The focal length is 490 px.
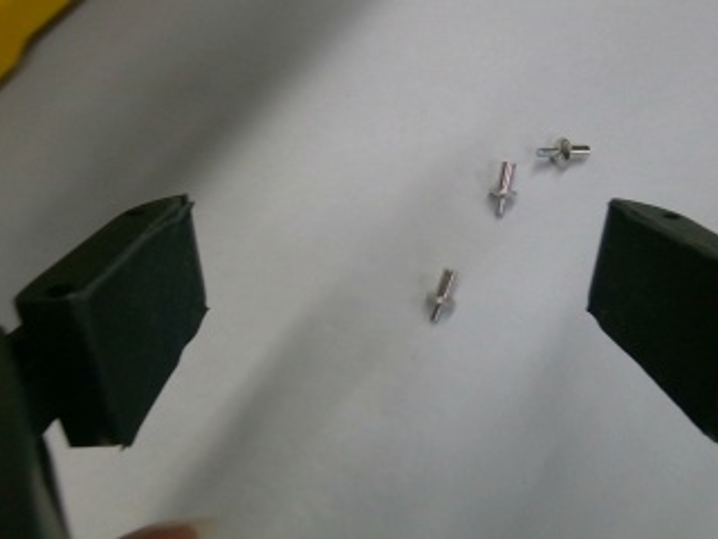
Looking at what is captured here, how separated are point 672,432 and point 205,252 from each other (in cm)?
15.9

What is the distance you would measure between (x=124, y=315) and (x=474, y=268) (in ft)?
0.368

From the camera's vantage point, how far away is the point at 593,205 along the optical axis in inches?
6.44

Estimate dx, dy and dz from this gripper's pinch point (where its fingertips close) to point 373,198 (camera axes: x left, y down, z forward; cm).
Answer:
(0.2, -1.9, 5.8)

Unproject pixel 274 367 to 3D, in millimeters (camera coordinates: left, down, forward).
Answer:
(26, 31, 153)

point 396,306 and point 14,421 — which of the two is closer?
point 14,421

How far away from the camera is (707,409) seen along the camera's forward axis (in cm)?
7.3

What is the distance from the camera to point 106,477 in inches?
5.77

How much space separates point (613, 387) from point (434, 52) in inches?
5.13

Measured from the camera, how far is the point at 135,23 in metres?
0.181

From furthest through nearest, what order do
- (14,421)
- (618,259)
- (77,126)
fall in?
(77,126) → (618,259) → (14,421)

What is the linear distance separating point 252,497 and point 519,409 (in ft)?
0.279

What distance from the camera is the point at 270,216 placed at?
164 millimetres

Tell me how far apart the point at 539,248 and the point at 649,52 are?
8.8 centimetres

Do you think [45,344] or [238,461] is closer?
[45,344]

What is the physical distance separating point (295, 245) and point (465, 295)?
0.191ft

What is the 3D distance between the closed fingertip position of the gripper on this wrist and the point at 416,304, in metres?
0.053

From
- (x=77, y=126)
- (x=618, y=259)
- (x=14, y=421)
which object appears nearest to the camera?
(x=14, y=421)

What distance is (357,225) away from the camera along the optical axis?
16.3 cm

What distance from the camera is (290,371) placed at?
0.501 feet

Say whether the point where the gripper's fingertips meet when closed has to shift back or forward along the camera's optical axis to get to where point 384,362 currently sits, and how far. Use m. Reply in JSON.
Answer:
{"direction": "forward", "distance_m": 0.046}

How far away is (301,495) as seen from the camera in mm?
145

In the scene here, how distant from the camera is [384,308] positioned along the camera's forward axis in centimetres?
15.7

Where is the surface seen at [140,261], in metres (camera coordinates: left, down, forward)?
(0.035, -0.001, 0.079)

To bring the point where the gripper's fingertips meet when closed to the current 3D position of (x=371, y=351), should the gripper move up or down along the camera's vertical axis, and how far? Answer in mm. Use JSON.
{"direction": "down", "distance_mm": 30}

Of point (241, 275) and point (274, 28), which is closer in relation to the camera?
point (241, 275)

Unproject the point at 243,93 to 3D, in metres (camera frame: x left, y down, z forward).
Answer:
(0.041, -0.063, 0.174)
